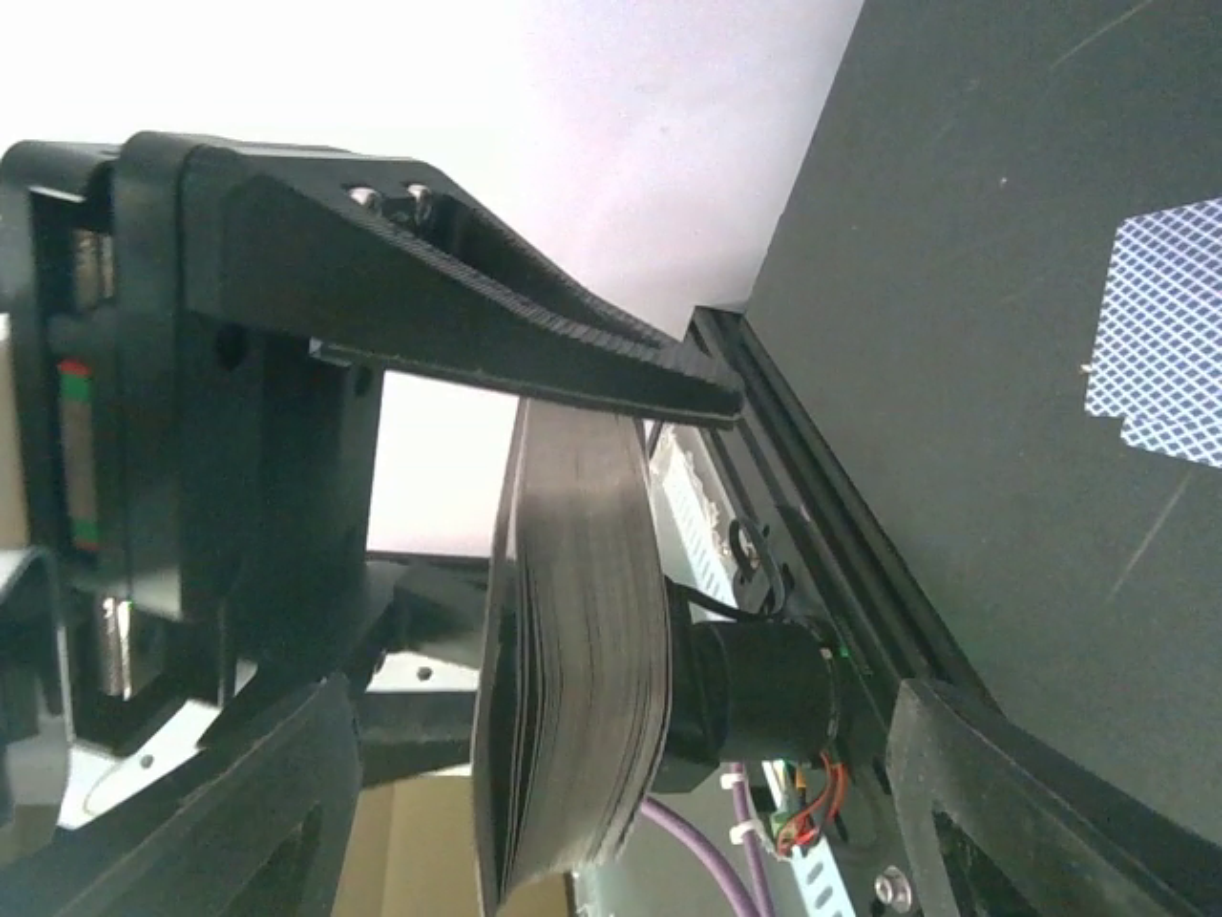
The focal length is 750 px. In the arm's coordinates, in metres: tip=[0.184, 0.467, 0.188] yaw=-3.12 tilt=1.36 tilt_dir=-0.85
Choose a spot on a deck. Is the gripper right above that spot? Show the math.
Deck: at (573, 669)
Going straight down, the gripper lands at: (624, 720)
Offset right in the picture ~ 0.009 m (measured in the arm's xy plane; from this camera angle, the point appears left of the landing spot)
Offset up in the picture ~ 0.005 m
Picture right, in the arm's axes = (cos(yaw), sin(yaw)) = (cos(-3.12), sin(-3.12)) = (-1.000, -0.022)
Picture up, in the arm's axes = (-sin(yaw), cos(yaw)) = (0.022, -1.000)
Move = offset right * picture right + offset up * picture up = 0.009 * (-1.000, -0.022) + 0.005 * (0.022, -1.000) = (-0.009, -0.005) m
Target = tip + move = (0.184, 0.467) + (-0.009, -0.005) = (0.175, 0.462) m
Distance to move = sqrt((-0.009)**2 + (-0.005)**2) = 0.010 m
Lined up (within 0.02 m)? 0.010 < 0.02, so yes
